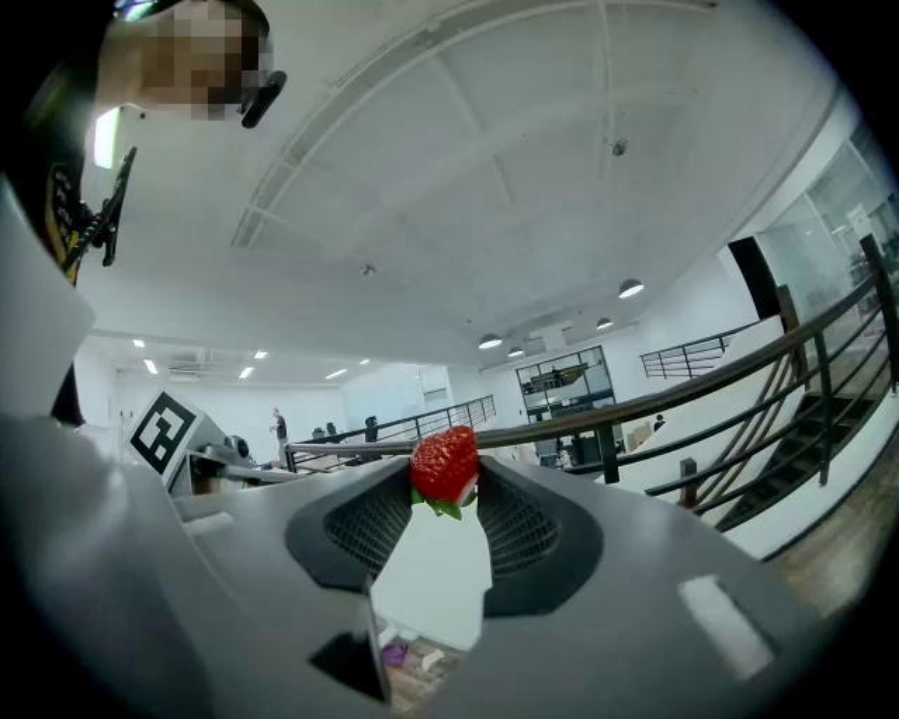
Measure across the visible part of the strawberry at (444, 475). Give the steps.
True span: about 2.8 cm
Edges: (444, 431), (444, 502)
Span in pixels = 502 - 431 = 71 px
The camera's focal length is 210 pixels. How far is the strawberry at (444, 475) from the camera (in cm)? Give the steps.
Distance = focal length * true span / span in pixels = 210 * 2.8 / 71 = 8.3 cm
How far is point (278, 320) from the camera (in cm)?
252.3
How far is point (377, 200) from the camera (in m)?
2.199
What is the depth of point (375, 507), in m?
0.060
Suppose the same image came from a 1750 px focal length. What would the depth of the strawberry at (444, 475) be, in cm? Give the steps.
Distance = focal length * true span / span in pixels = 1750 * 2.8 / 71 = 69.0 cm
